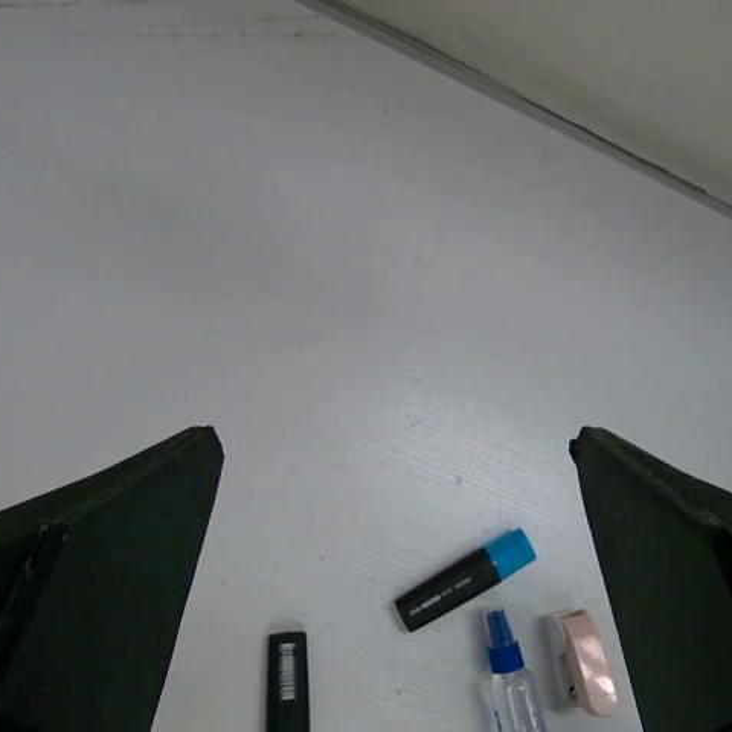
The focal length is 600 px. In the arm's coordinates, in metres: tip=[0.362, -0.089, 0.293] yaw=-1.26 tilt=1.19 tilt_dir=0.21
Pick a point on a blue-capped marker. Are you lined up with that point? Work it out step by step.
Blue-capped marker: at (488, 565)
Where the gripper would land if it went straight down: (309, 511)
Gap right in the picture ~ 0.124 m
Gap up in the picture ~ -0.036 m
Picture right, in the arm's axes = (cos(yaw), sin(yaw)) = (cos(-1.26), sin(-1.26)) = (0.306, -0.952)
Picture up, in the arm's axes = (-sin(yaw), cos(yaw)) = (0.952, 0.306)
Move = gap right * picture right + gap up * picture up = 0.124 * (0.306, -0.952) + (-0.036) * (0.952, 0.306) = (0.004, -0.129) m
New position = tip + move = (0.362, -0.089) + (0.004, -0.129) = (0.366, -0.218) m
Length of the move = sqrt(0.004**2 + (-0.129)**2) = 0.129 m
Lined up (within 0.02 m)? 0.129 >= 0.02, so no
